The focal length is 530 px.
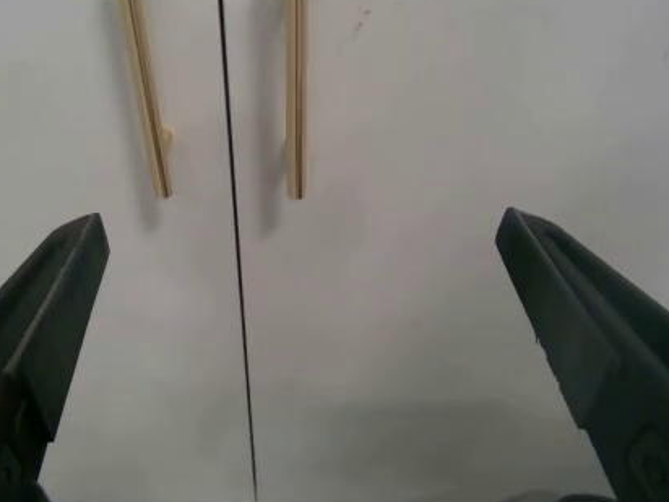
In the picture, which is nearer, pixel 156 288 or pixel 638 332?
pixel 638 332

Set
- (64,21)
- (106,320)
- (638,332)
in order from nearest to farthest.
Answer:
(638,332)
(64,21)
(106,320)

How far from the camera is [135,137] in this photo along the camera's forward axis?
29.9cm

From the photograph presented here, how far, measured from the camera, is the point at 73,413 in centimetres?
46.4

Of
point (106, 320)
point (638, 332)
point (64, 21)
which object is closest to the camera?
point (638, 332)

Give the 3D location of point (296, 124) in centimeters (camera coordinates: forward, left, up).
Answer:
(28.4, 2.1, 6.8)

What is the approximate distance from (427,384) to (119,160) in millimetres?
327

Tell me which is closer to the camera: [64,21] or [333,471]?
[64,21]

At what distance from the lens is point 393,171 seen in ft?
1.105

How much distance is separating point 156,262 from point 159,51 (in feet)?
0.491

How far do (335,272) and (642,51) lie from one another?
222mm

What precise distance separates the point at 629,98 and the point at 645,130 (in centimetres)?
2.8

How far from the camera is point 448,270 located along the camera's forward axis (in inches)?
15.60

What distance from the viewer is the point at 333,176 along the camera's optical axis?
0.333 meters

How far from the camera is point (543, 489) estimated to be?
0.639 m

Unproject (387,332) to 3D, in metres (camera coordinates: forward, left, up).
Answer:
(0.434, -0.041, -0.065)

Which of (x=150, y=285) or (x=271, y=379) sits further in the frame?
(x=271, y=379)

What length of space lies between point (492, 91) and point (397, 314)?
0.183m

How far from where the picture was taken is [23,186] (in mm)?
309

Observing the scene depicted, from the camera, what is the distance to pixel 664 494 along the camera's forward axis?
82 millimetres

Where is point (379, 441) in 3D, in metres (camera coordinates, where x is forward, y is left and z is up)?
(0.542, -0.043, -0.192)

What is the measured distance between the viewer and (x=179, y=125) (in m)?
0.299

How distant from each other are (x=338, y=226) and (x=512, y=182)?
11.4cm
